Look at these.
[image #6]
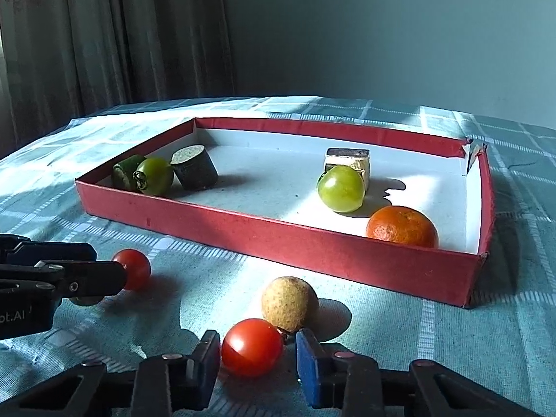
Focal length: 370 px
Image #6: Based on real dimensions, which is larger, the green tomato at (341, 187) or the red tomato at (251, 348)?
The green tomato.

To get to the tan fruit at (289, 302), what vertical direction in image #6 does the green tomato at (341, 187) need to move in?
Down.

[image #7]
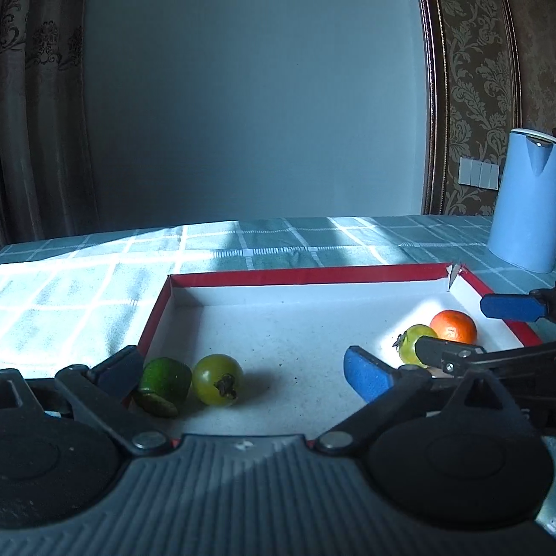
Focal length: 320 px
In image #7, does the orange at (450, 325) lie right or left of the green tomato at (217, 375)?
Right.

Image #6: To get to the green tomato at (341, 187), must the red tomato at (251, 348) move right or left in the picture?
Right.

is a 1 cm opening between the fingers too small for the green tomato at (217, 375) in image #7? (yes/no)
Yes.

